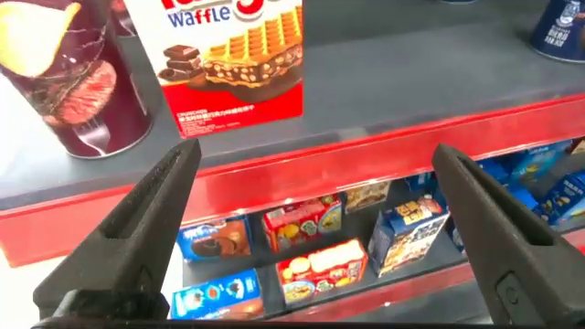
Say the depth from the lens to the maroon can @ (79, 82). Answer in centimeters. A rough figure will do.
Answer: Approx. 18 cm
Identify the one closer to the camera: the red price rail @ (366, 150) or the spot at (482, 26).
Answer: The red price rail @ (366, 150)
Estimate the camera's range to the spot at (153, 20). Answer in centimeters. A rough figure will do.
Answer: Approx. 16 cm
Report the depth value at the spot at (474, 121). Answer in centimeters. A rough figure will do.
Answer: Approx. 24 cm
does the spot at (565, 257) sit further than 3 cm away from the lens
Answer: Yes
